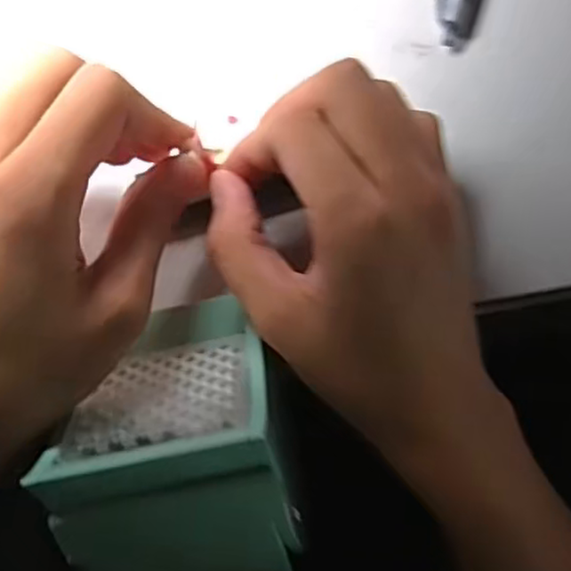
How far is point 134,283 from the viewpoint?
0.232 m

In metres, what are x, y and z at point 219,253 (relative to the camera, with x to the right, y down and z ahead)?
(-0.022, -0.010, 0.239)

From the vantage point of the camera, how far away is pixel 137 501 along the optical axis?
0.730 ft

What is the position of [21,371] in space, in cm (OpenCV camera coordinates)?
(-8.2, 2.8, 21.6)

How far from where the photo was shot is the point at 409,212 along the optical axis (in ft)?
0.694

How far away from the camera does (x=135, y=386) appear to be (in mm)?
253

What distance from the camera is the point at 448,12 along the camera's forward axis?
11.81 inches

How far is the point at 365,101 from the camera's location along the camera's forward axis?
0.228 meters

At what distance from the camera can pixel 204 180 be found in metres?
0.258

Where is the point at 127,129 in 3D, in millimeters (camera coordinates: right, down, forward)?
(-49, -48, 226)

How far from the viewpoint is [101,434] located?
22.8 cm

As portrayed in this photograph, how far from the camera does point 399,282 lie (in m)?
0.209
